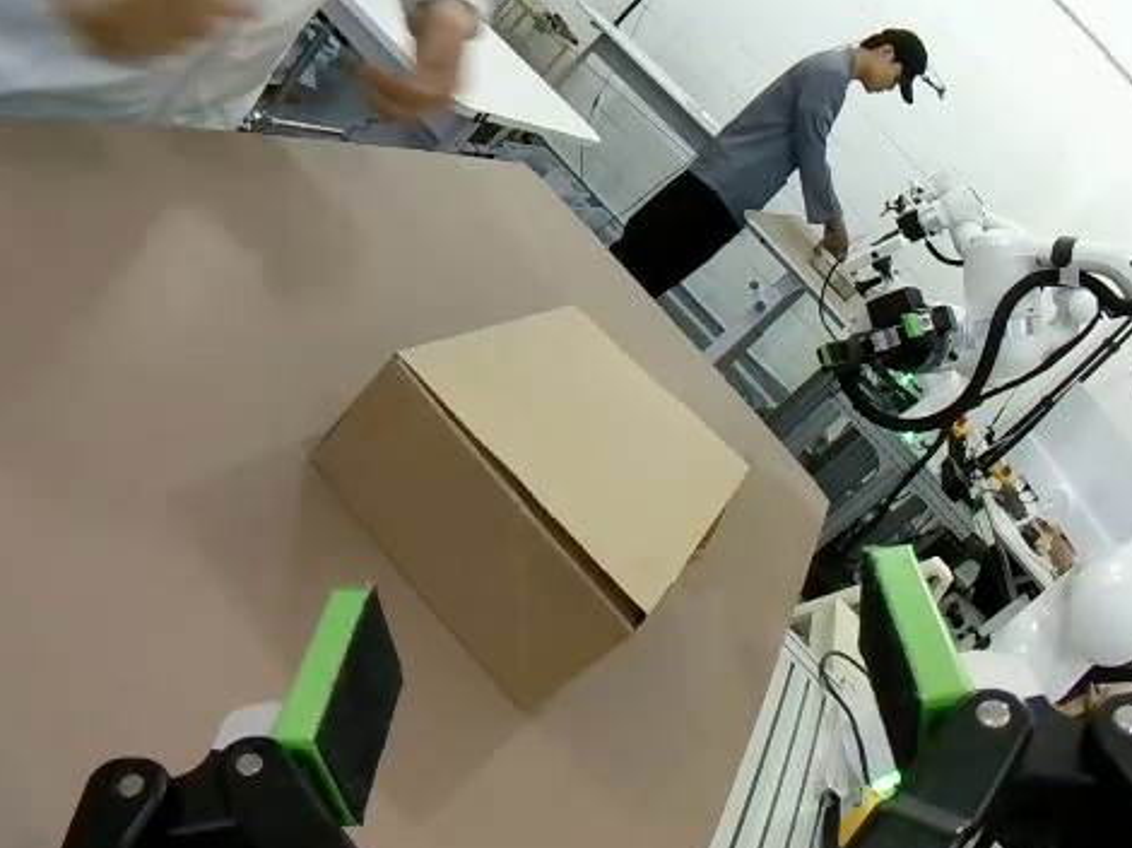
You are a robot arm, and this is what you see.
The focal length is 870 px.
Find the true width of the box. Use centimetres. A rough figure will do. -> 18 cm
Report the depth value at the box. Use centimetres. A rough figure will do. -> 42 cm
